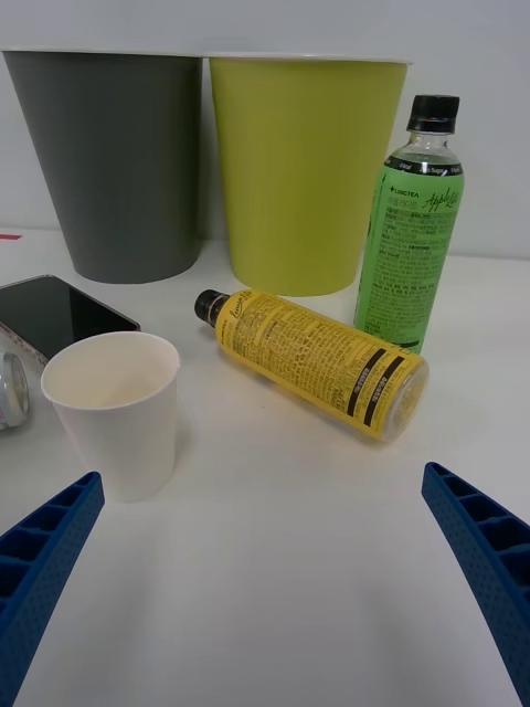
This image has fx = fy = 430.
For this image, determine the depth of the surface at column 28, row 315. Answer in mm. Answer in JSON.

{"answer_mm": 376}

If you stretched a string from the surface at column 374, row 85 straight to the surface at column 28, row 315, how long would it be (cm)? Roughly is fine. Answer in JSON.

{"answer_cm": 36}

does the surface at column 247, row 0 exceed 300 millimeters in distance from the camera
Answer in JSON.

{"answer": true}

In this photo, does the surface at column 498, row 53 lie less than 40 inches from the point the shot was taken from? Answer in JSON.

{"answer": true}

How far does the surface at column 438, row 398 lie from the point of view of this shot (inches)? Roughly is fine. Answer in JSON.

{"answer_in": 14}

